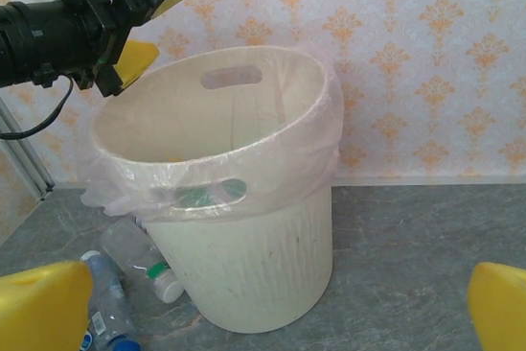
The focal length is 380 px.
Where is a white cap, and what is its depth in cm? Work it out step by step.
Location: (168, 287)
Endpoints: (159, 275), (176, 299)
Span in the image = √((176 − 159)² + (299 − 275)²) = 29 px
True span ≈ 4.3 cm
Depth = focal length × true span / span in the image = 380 × 4.3 / 29 = 56.3 cm
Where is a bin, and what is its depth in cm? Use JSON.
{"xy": [223, 226], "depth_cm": 35.3}
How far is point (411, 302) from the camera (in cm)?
48.7
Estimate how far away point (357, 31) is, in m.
0.58
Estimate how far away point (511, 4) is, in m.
0.52
